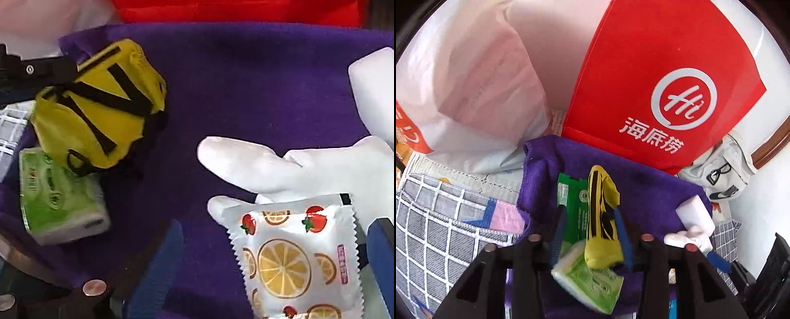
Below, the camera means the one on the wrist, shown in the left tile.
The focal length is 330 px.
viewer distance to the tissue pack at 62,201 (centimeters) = 20
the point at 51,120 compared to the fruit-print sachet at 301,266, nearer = fruit-print sachet at 301,266
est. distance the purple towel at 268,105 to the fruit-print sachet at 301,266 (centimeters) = 12
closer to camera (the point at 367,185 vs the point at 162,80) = point at 367,185
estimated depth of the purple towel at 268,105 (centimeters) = 22
